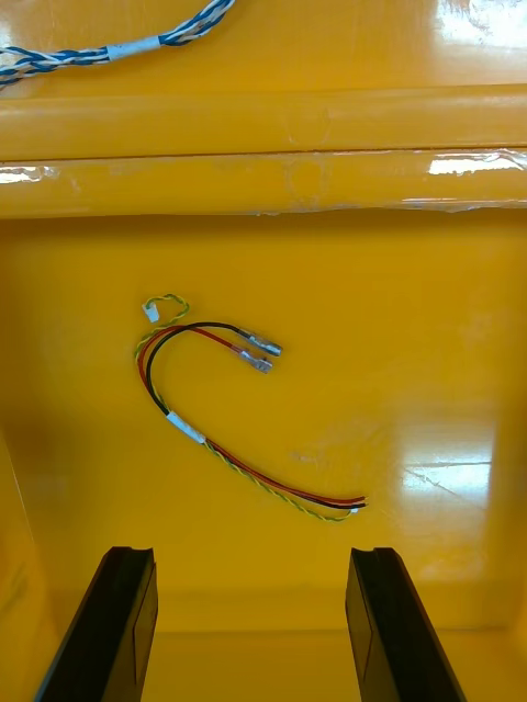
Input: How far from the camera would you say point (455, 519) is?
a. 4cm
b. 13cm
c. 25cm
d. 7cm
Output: c
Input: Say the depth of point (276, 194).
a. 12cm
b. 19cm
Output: a
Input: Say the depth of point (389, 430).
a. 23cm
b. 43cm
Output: a
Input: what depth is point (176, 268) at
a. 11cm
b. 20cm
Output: b
